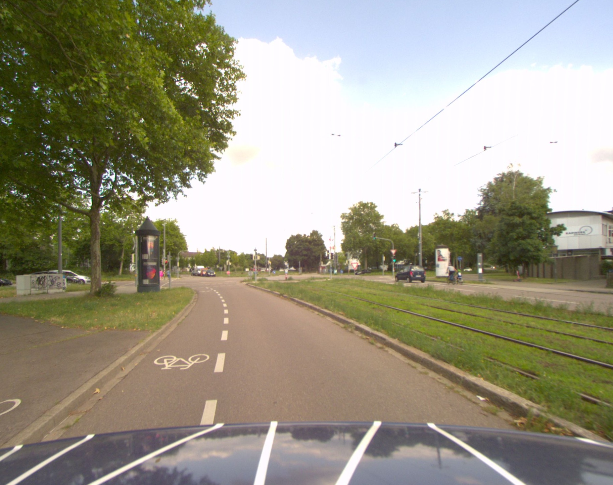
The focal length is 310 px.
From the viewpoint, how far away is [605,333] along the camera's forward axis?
315 inches

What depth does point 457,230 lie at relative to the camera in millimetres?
59697

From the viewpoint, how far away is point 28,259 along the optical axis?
42.3 m

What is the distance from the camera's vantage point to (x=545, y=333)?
27.1 ft

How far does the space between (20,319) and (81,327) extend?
10.1 ft

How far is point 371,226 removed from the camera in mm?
78876

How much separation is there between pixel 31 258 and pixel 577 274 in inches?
2662

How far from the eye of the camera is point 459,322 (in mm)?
9534

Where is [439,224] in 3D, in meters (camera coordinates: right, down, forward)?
(26.12, -3.38, 65.18)

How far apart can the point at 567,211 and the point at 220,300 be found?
187 feet

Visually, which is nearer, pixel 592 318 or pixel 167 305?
pixel 592 318

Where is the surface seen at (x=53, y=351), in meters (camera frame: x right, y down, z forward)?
(-5.09, 2.17, 5.44)

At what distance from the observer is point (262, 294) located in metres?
17.7

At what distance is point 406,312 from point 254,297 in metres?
8.43

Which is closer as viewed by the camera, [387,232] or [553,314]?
[553,314]

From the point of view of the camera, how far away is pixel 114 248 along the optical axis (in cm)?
4811

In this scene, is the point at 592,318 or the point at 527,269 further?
the point at 527,269

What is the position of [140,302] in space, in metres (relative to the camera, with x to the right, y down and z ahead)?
(-7.64, 2.72, 13.01)

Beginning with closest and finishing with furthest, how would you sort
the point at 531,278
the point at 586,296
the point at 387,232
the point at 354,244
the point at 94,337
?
1. the point at 94,337
2. the point at 586,296
3. the point at 531,278
4. the point at 354,244
5. the point at 387,232

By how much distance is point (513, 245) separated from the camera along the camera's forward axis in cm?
3180

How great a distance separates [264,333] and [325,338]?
1513 mm

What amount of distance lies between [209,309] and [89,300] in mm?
6067

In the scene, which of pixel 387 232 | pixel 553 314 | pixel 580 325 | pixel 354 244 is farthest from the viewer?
pixel 387 232
